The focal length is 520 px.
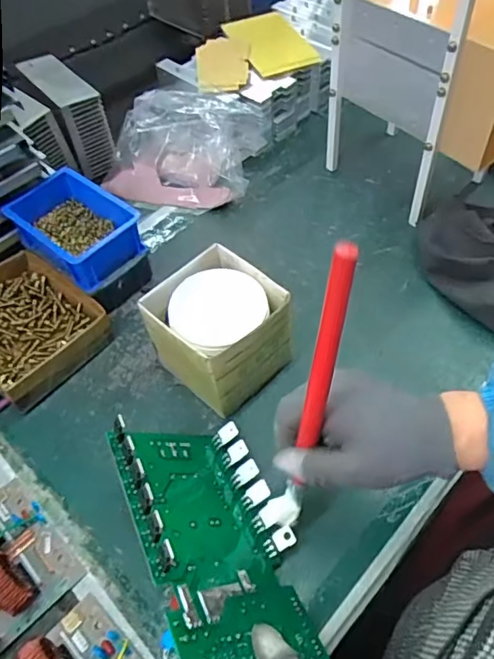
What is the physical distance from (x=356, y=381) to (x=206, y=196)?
45.7 centimetres

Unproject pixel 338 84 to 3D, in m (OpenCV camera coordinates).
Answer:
(0.116, -0.310, 0.659)

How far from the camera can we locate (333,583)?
17.31 inches

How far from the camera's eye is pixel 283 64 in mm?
792

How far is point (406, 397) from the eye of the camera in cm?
36.7

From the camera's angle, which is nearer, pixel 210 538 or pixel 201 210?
pixel 210 538

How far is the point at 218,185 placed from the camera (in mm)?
735

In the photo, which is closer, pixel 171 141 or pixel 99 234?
pixel 99 234

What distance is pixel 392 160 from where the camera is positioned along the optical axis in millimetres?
787

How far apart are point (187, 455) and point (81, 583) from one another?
0.462 ft

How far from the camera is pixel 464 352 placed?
0.563 m

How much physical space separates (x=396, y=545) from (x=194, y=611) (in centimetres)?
19.3

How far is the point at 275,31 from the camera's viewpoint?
86.2 centimetres

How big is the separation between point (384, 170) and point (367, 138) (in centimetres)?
6.7

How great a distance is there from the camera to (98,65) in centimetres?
108.2

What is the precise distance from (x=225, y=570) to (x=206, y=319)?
226 mm

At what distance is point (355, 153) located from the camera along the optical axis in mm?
789

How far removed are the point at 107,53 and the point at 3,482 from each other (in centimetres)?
93.0

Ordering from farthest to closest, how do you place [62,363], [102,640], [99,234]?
[99,234] > [62,363] > [102,640]

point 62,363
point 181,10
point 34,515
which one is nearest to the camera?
point 34,515

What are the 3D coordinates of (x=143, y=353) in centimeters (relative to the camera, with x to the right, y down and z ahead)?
(-12.0, 2.8, 59.8)

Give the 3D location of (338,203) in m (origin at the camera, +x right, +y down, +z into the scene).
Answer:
(0.127, -0.176, 0.728)

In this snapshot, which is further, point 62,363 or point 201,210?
point 201,210
